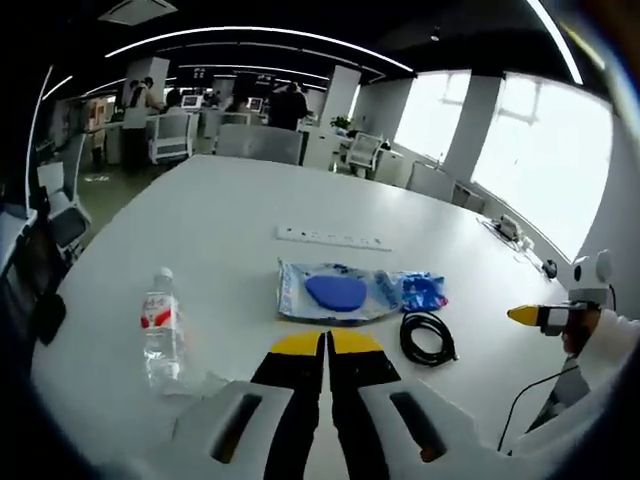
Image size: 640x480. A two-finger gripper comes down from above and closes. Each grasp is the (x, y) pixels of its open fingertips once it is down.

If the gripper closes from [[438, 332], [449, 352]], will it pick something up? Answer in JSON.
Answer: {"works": false, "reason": "too_narrow"}

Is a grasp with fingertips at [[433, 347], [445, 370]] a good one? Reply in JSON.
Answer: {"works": true}

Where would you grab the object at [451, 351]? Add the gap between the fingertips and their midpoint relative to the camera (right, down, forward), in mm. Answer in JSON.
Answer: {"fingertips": [[425, 345], [437, 376]], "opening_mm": 61, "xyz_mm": [166, 195, 262]}

